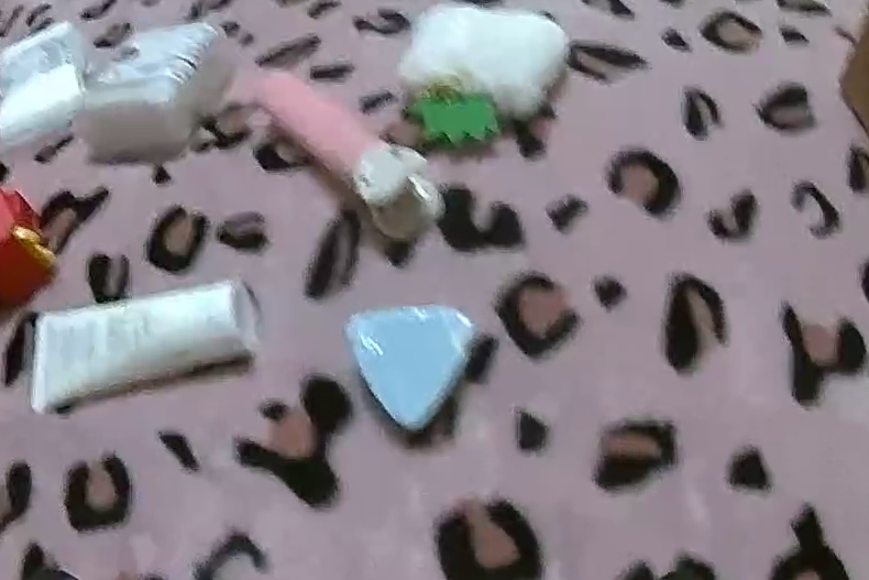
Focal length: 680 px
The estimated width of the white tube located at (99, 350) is 0.034 metres.
